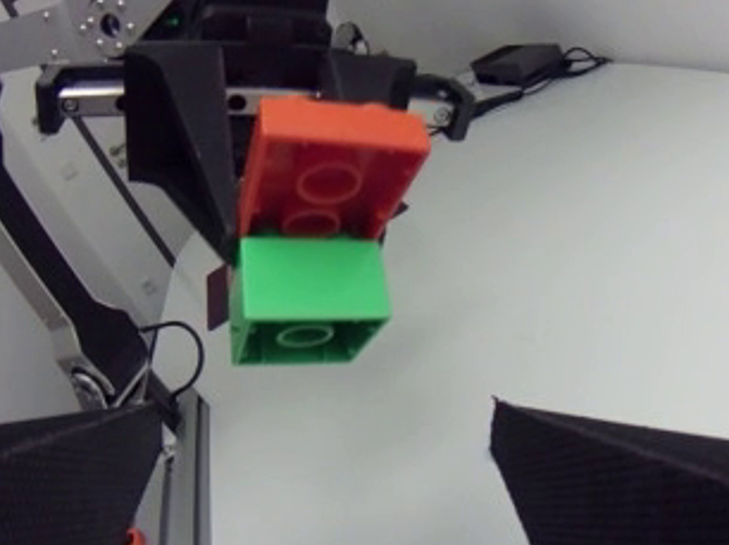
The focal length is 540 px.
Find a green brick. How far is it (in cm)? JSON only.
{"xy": [310, 305], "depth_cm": 10.8}
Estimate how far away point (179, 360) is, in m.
0.767
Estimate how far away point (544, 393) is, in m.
0.374
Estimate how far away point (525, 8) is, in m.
1.070
